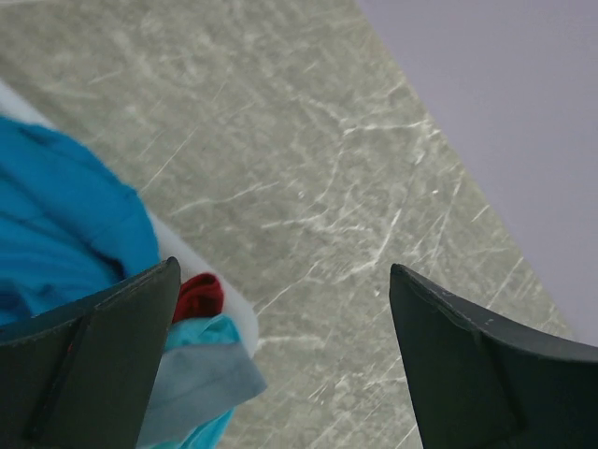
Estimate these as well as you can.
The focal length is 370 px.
- nearer to lens (the bright blue shirt at column 56, row 215 / the spot at column 276, row 269): the bright blue shirt at column 56, row 215
- depth reading for the spot at column 364, row 419: 482 mm
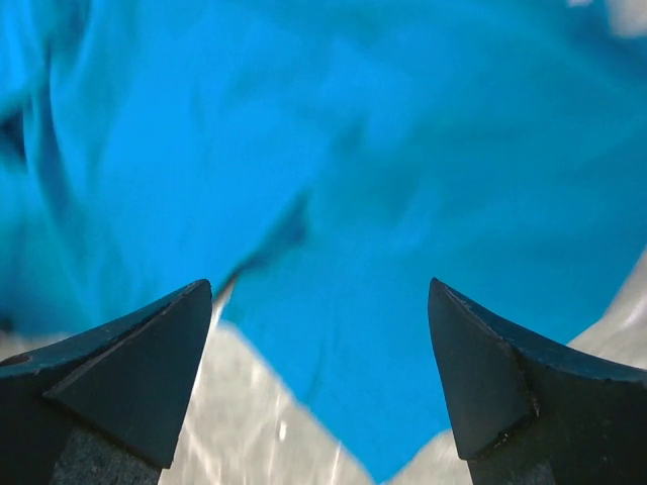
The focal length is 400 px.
- nearer to lens (the spot at column 596, row 77 / the spot at column 140, row 448): the spot at column 140, row 448
- depth reading for the spot at column 178, row 139: 294 mm
